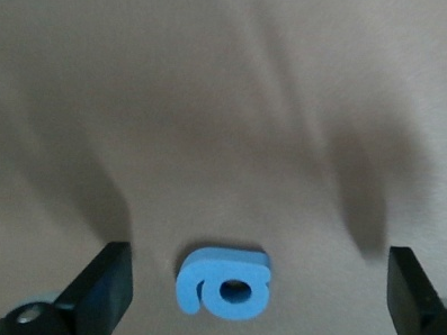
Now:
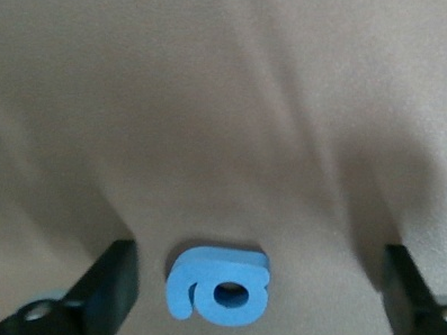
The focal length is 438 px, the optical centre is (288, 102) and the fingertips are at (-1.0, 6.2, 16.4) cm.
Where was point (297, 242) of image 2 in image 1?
[296, 242]
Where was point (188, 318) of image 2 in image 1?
[196, 313]
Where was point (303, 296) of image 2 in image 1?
[302, 292]
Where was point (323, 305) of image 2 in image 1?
[321, 300]
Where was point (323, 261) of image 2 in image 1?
[320, 260]
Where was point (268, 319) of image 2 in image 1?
[270, 314]
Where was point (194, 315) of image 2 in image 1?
[202, 310]
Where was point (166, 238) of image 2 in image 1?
[175, 239]
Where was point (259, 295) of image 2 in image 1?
[261, 291]
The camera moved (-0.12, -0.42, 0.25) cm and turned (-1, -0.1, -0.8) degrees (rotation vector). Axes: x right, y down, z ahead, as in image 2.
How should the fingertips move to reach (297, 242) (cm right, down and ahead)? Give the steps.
Match in image 1: (296, 242)
Lens distortion: small
Corrected for the turn = (296, 242) rotated by (1, 0.1, 0.8) degrees = (295, 234)
Parallax in y = 234 − 242 = -8 px, too small to triangulate
Estimated depth ≈ 14.5 cm
Right of the camera = (x − centre x) × depth / focal length = (297 − 288) × 14.5 / 438 = 0.3 cm
Down from the camera = (y − centre y) × depth / focal length = (242 − 102) × 14.5 / 438 = 4.6 cm
Offset = (right, down, depth) − fingertips = (0.3, 4.6, 14.5) − (-1.0, 6.2, 16.4) = (1.3, -1.6, -1.9) cm
Between the fingers? maybe
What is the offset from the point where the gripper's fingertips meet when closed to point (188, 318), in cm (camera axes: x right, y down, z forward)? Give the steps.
Match in image 1: (196, 313)
Lens distortion: small
Corrected for the turn = (196, 313) rotated by (1, 0.1, 0.8) degrees = (195, 302)
Parallax in y = 302 − 318 = -16 px
Pixels from centre = 302 − 102 = 200 px
Depth = (focal length × move down − pixels from centre × move ahead) / parallax = (438 × (-0.42) − 200 × 0.25) / (-16) = (-183.96 − 50) / (-16) = -233.96 / (-16) = 14.6 cm
Right of the camera = (x − centre x) × depth / focal length = (188 − 288) × 14.6 / 438 = -3.3 cm
Down from the camera = (y − centre y) × depth / focal length = (318 − 102) × 14.6 / 438 = 7.2 cm
Offset = (right, down, depth) − fingertips = (-3.3, 7.2, 14.6) − (-1.0, 6.2, 16.4) = (-2.3, 1.0, -1.8) cm
Between the fingers? maybe
